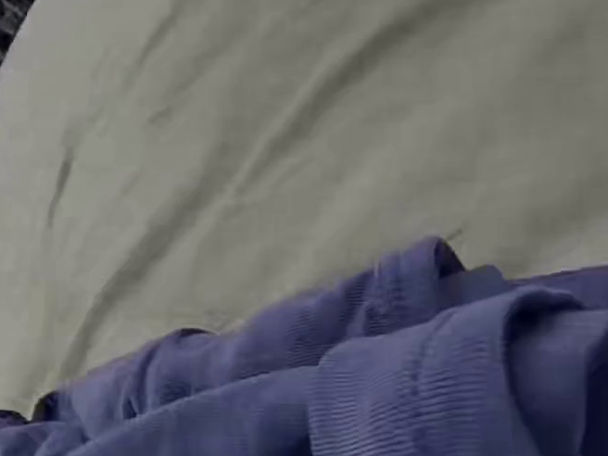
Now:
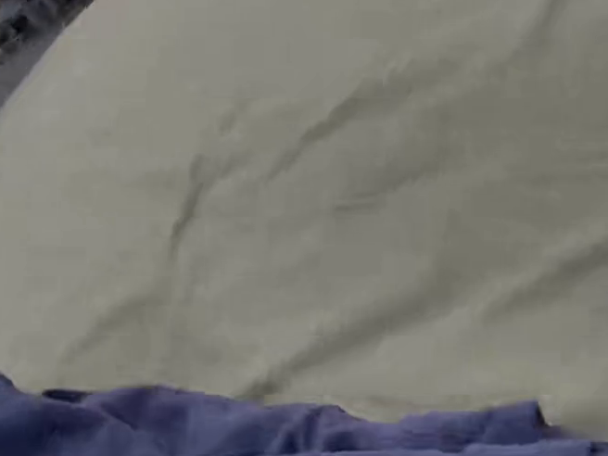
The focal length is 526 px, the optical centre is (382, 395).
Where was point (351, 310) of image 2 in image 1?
[150, 231]
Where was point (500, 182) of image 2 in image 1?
[278, 31]
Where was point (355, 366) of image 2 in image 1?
[151, 290]
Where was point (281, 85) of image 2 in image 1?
[130, 24]
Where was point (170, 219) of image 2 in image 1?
[52, 192]
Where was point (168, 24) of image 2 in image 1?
[73, 2]
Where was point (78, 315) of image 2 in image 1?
[5, 308]
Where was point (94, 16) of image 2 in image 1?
[33, 16]
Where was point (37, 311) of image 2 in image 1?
out of view
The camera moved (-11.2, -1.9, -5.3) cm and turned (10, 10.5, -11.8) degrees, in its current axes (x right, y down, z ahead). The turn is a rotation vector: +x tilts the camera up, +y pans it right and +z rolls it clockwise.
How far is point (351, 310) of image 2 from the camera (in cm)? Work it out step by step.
Match in image 1: (150, 231)
Lens distortion: too large to triangulate
Depth by eye ≈ 25.7 cm
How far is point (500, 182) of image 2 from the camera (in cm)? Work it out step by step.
Match in image 1: (278, 31)
Lens distortion: too large to triangulate
Depth by eye ≈ 25.6 cm
